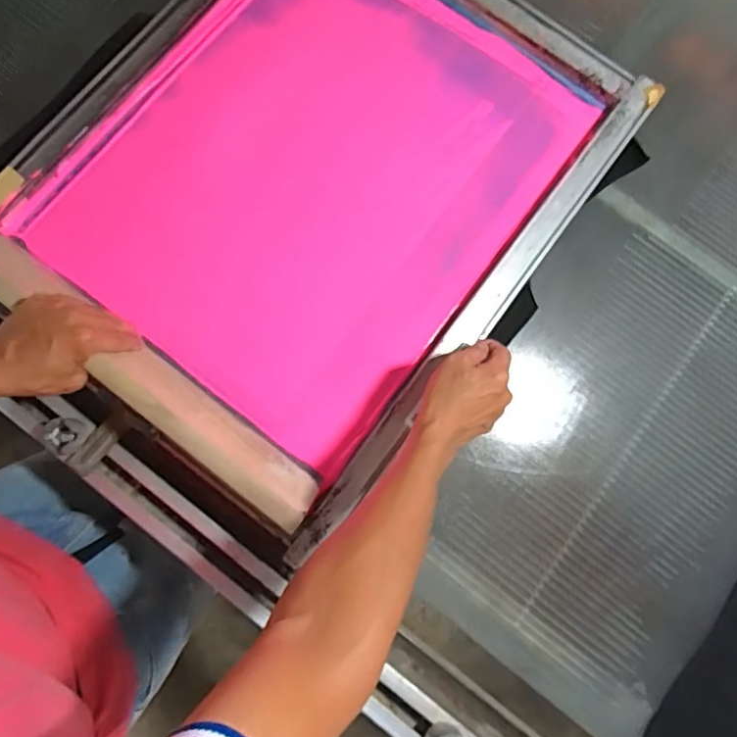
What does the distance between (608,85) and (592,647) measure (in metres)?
0.662

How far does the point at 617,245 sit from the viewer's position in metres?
0.686

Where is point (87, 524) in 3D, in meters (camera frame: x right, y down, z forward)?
(-0.321, 0.177, 0.635)

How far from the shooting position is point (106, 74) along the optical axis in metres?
0.617

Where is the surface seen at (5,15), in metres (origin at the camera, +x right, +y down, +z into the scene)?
(-0.439, -0.426, 0.620)

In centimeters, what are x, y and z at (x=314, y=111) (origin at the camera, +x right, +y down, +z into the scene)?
(-7.4, -34.6, 71.9)

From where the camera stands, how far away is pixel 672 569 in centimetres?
65.5

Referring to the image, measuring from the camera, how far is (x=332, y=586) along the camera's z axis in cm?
39.8

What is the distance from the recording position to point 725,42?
2.428 feet

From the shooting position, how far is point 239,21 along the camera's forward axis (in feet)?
2.197

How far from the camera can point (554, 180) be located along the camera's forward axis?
2.237 feet

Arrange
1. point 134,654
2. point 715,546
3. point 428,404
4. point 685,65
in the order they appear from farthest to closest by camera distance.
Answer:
point 685,65
point 715,546
point 134,654
point 428,404

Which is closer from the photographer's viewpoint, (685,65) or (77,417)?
(77,417)

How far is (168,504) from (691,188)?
0.730m

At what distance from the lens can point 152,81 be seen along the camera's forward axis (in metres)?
0.637

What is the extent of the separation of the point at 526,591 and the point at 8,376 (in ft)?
1.852

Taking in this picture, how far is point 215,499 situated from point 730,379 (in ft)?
2.014

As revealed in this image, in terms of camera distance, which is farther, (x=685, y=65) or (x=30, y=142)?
(x=685, y=65)

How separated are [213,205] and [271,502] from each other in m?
0.433

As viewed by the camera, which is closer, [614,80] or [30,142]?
[30,142]

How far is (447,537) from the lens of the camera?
0.640 meters

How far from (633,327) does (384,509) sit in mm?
417

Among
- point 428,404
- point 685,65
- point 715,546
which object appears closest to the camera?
point 428,404
